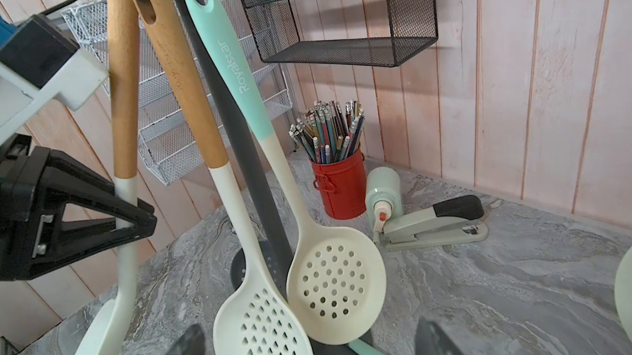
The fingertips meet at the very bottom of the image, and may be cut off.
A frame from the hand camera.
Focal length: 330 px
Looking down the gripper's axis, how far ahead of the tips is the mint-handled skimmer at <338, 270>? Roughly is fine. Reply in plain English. The forward distance from the fingertips along the tool axis to the mint-handled skimmer at <338, 270> is 0.18 metres.
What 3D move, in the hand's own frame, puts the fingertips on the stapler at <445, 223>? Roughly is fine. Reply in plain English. The TCP reaches the stapler at <445, 223> after a tool-frame translation of 0.19 metres to the right, 0.21 metres down and 0.33 metres forward.
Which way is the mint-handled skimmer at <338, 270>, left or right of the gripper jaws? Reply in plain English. From the hand's current position, the mint-handled skimmer at <338, 270> is to the right.
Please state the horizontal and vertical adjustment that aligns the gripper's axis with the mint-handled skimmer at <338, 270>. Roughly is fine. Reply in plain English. In the gripper frame, pointing the fingers straight at the mint-handled skimmer at <338, 270> calls for a shift of 0.02 metres to the right and 0.15 metres down.
